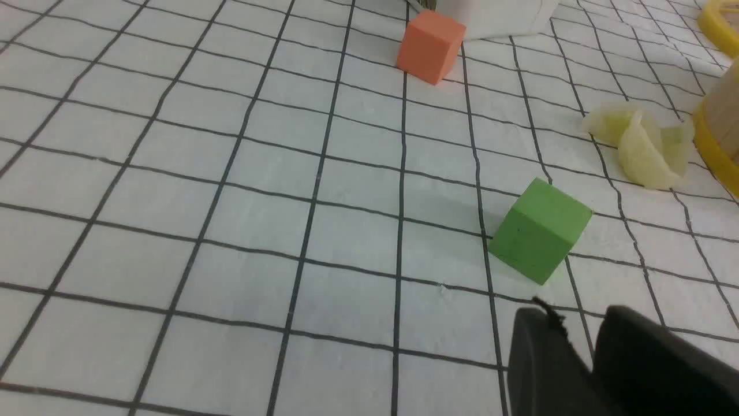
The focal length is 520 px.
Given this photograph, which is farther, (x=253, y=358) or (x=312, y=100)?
(x=312, y=100)

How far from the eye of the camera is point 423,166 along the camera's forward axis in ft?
1.100

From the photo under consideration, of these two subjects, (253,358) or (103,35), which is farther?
(103,35)

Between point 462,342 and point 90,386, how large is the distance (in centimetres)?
15.6

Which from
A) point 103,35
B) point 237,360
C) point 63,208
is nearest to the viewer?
point 237,360

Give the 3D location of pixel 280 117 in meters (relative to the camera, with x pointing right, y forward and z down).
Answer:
(-0.060, 0.335, -0.062)

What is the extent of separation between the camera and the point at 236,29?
400 mm

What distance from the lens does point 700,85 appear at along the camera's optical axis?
1.787 ft

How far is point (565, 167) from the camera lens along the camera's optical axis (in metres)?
0.375

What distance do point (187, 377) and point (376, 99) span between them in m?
0.240

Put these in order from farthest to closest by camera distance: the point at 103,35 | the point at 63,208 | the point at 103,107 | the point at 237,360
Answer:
the point at 103,35, the point at 103,107, the point at 63,208, the point at 237,360

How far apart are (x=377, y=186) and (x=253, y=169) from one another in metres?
0.072

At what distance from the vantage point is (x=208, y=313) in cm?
22.5

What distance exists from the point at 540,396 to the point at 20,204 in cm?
24.8

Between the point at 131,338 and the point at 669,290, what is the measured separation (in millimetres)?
288

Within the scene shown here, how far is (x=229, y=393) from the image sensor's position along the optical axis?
0.666 ft

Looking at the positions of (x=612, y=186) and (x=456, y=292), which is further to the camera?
(x=612, y=186)

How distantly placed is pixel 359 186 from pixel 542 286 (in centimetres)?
11.7

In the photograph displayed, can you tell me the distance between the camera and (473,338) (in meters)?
0.251

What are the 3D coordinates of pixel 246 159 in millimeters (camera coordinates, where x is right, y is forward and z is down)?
(-73, 299, -31)

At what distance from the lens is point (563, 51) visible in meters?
0.520

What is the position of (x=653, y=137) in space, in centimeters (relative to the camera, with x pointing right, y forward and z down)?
(20.2, 37.7, -5.6)

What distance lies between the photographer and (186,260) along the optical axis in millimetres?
241
